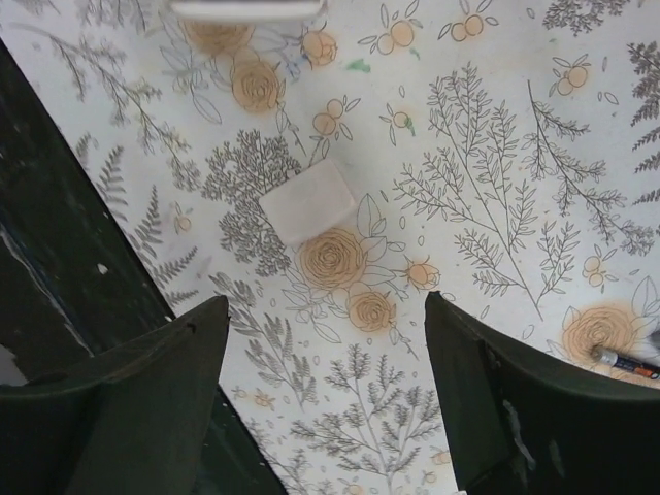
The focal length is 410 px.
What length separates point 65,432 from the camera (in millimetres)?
58

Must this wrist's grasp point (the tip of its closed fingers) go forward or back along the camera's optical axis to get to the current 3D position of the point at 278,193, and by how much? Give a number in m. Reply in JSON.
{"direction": "forward", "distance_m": 0.084}

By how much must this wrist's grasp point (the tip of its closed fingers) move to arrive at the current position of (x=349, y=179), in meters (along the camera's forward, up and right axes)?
(0.082, 0.060, 0.012)

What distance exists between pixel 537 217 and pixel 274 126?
0.517 feet

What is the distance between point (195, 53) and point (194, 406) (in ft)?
0.61

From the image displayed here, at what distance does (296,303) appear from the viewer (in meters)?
0.25

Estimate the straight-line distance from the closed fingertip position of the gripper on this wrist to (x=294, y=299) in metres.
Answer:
0.11

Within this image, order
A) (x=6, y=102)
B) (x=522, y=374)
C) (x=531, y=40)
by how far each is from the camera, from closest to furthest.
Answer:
(x=522, y=374), (x=531, y=40), (x=6, y=102)

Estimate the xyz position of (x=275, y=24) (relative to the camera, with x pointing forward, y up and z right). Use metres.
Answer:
(0.211, 0.120, -0.029)

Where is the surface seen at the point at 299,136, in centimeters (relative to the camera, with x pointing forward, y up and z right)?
(22.6, 6.4, -1.7)

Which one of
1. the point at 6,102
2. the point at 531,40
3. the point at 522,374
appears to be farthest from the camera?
the point at 6,102

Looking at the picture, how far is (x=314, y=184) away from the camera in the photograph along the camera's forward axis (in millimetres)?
231

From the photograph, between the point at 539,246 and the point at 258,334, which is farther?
the point at 258,334

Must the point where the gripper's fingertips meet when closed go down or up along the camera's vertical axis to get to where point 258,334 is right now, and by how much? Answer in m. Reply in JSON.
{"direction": "down", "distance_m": 0.034}

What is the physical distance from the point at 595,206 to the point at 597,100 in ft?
0.19

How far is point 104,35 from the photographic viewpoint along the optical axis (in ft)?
0.72

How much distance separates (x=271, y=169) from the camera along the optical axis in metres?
0.23

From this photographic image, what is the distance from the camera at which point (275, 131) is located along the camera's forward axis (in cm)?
22.6

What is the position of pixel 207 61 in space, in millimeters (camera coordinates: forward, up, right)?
(218, 104, -67)

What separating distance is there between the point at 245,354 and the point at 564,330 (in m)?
0.20

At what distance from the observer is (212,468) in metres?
0.29

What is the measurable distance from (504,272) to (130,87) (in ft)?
0.79

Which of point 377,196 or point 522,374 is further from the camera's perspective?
point 377,196

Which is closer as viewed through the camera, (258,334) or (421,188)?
(421,188)

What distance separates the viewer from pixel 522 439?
0.245 feet

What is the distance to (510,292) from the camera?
0.24 m

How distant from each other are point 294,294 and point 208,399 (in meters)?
0.13
